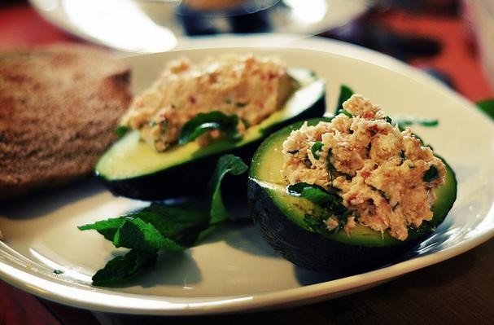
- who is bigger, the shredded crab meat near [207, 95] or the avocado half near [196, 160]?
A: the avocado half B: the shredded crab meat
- A
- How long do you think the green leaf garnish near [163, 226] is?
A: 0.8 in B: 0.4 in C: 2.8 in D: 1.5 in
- C
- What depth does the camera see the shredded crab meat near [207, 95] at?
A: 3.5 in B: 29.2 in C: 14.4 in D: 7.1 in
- C
